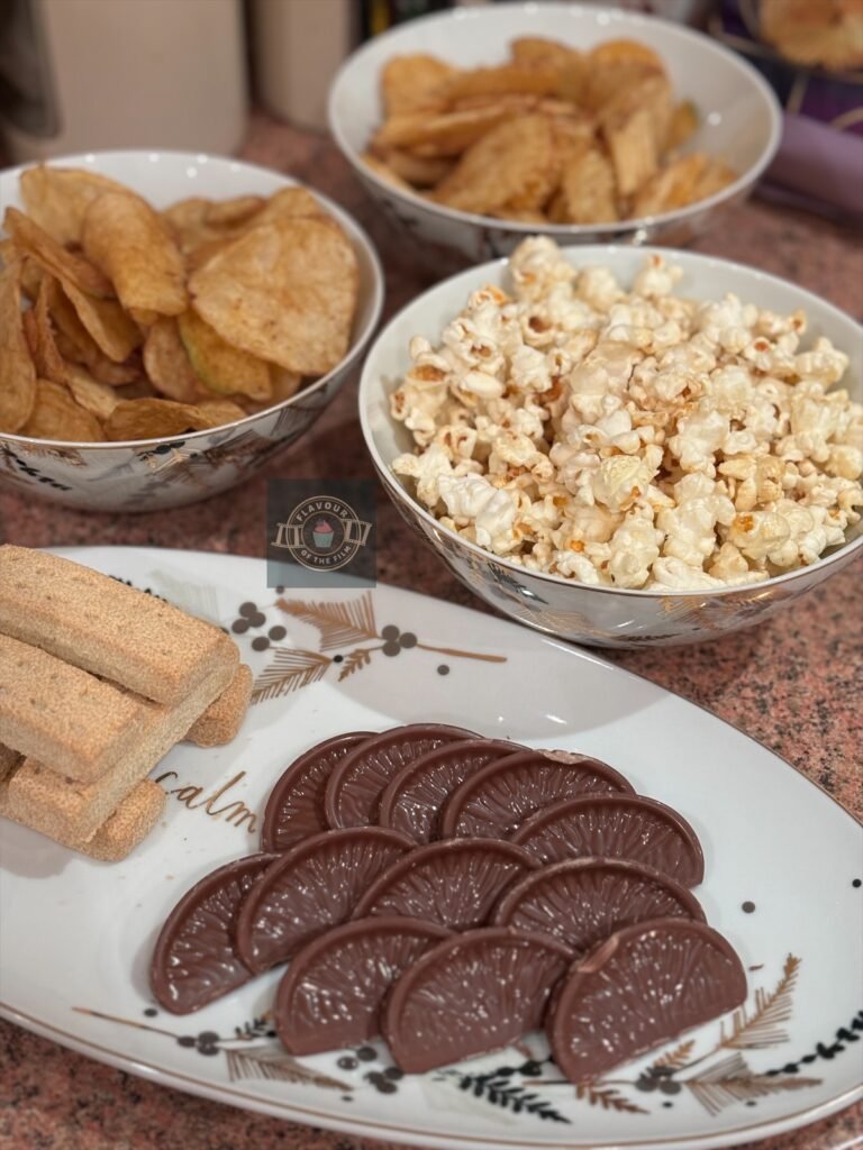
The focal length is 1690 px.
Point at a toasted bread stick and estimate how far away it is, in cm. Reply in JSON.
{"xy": [110, 786], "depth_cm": 37.9}
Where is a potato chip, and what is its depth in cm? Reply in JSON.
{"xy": [283, 293], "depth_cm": 45.0}
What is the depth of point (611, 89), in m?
0.536
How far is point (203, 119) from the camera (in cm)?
56.8
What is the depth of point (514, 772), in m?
0.392
